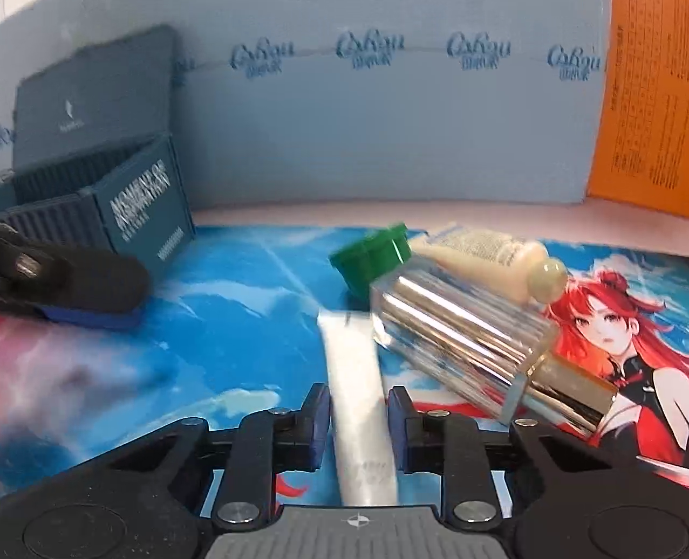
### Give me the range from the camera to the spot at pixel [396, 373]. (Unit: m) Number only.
0.193

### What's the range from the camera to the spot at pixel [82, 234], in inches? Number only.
8.0

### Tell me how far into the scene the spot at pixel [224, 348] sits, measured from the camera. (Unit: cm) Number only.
21.5

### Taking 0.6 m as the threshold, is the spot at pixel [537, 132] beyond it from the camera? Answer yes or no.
no

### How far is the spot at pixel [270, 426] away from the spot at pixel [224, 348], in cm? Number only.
13.7

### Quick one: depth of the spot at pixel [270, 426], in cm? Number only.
8.7

